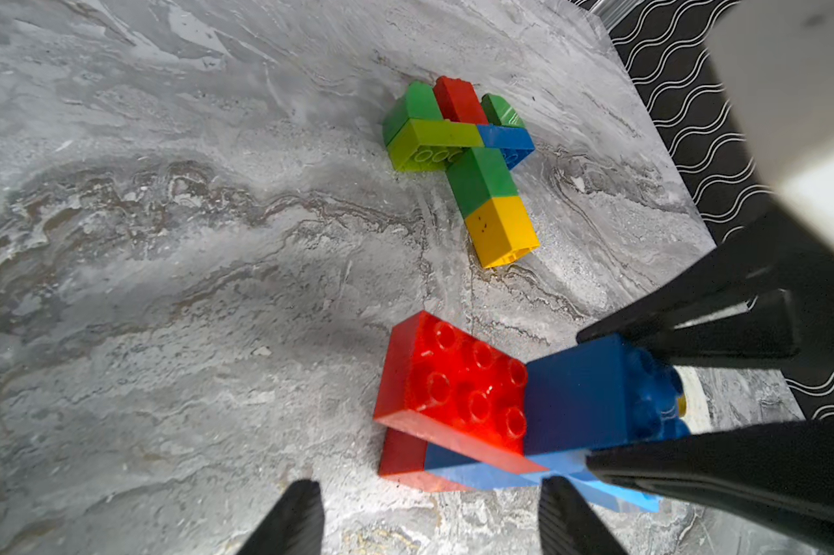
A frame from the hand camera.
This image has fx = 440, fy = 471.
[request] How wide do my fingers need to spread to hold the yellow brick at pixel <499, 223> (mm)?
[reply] Around 43 mm across.
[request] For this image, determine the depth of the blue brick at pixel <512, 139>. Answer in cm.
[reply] Depth: 35.0 cm.
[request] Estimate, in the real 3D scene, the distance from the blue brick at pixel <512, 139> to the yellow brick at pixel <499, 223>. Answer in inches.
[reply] Somewhere around 3.3 in.
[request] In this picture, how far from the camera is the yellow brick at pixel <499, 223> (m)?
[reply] It's 0.301 m away.
